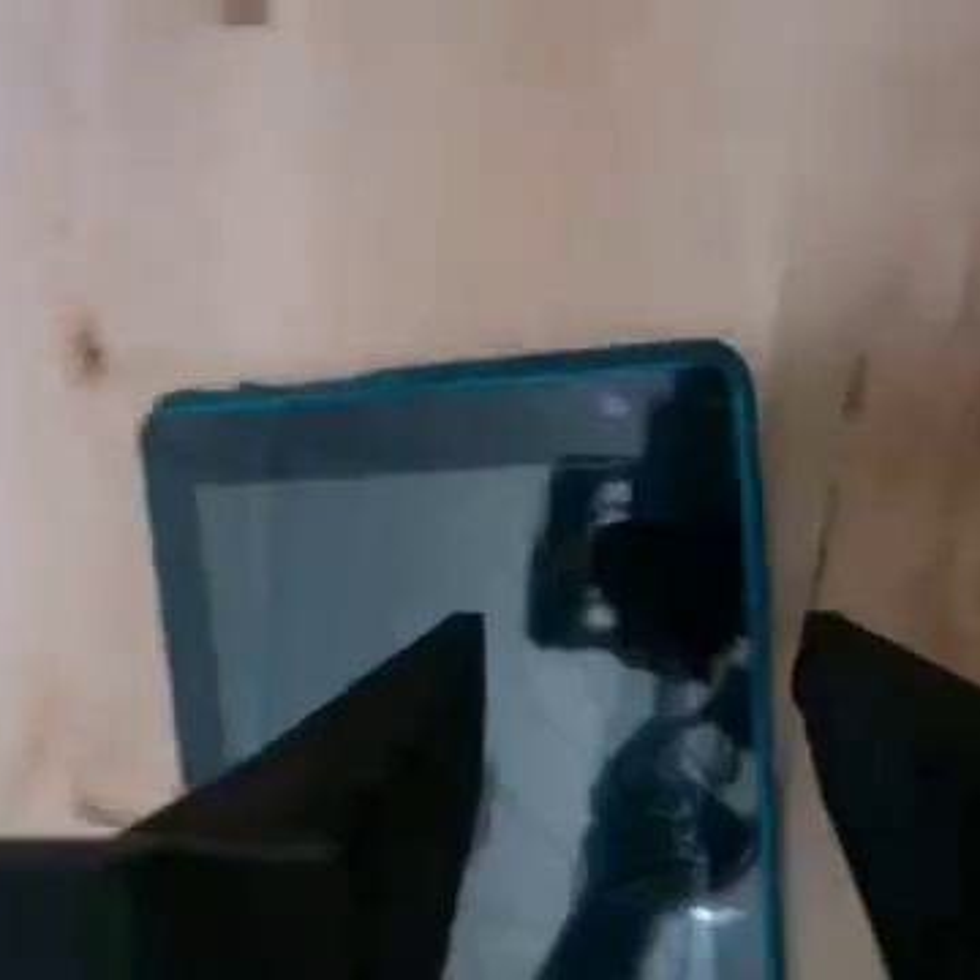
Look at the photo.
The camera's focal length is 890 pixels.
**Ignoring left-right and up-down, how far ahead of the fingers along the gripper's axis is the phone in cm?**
5.9

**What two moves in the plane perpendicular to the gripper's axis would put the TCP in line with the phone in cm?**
2.0 left, then 0.0 up

